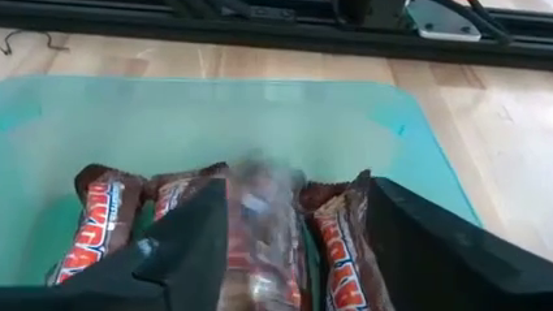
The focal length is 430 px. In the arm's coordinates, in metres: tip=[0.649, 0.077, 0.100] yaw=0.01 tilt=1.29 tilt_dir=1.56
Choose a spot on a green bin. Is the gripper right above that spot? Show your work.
Green bin: at (12, 119)
Going straight down, the gripper lands: below the picture
Offset right in the picture: about -0.116 m
Offset up in the picture: about 0.069 m
Picture right, in the arm's axes = (cos(yaw), sin(yaw)) = (cos(0.01), sin(0.01)) = (1.000, 0.010)
Picture up, in the arm's axes = (-sin(yaw), cos(yaw)) = (-0.010, 1.000)
Move = offset right * picture right + offset up * picture up = -0.116 * (1.000, 0.010) + 0.069 * (-0.010, 1.000) = (-0.117, 0.068) m
Target = tip + move = (0.649, 0.077) + (-0.117, 0.068) = (0.532, 0.145) m
Length of the move = sqrt((-0.117)^2 + 0.068^2) = 0.135 m
Lined up (within 0.02 m)? 0.135 >= 0.02, so no
